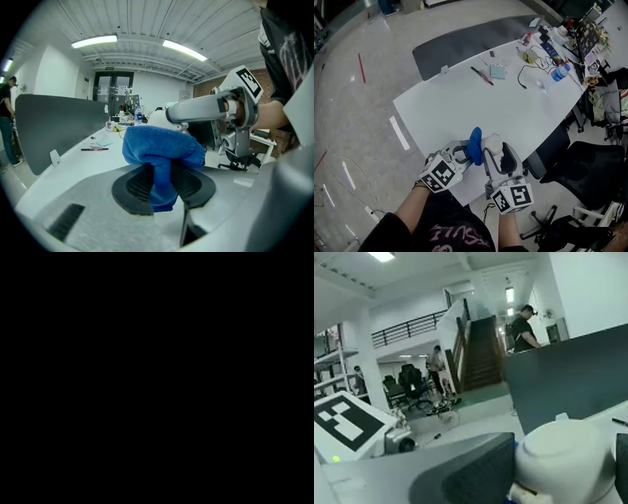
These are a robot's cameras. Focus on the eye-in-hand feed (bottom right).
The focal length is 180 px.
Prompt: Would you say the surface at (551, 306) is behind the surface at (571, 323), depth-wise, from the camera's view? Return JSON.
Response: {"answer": true}

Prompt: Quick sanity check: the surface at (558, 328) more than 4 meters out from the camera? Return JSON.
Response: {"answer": false}

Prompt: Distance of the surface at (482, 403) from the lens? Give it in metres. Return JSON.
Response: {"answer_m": 3.69}

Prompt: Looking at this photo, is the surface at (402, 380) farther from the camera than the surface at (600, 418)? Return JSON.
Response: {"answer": true}

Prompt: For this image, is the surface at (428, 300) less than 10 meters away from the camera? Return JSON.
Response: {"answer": true}

